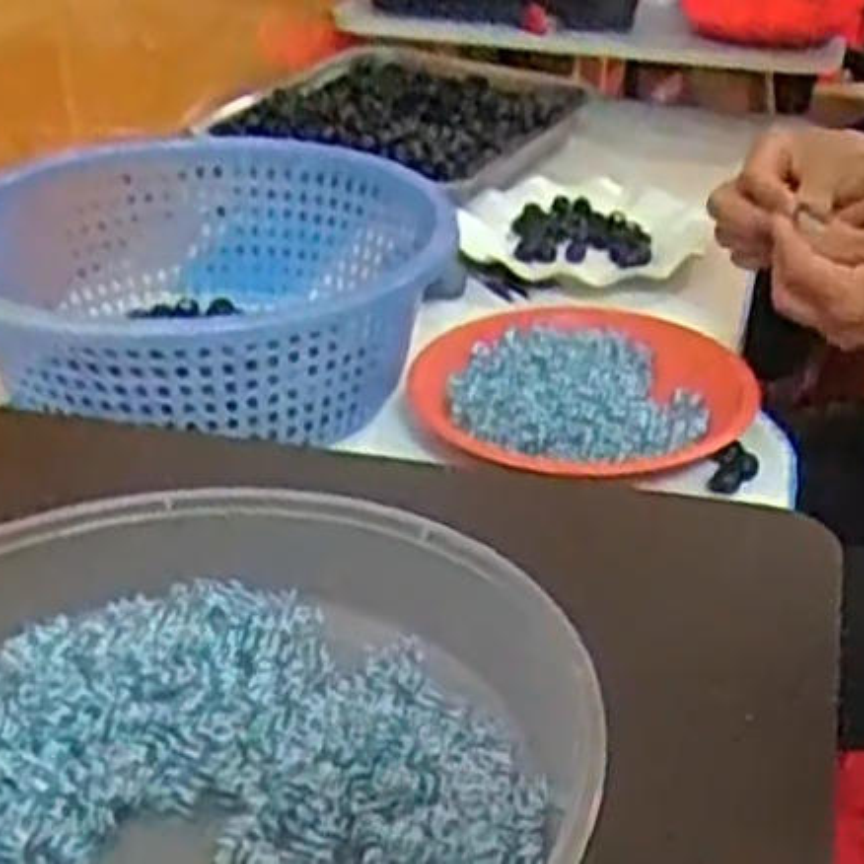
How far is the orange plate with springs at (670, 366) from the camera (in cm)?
78.2
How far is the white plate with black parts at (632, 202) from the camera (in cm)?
99.0
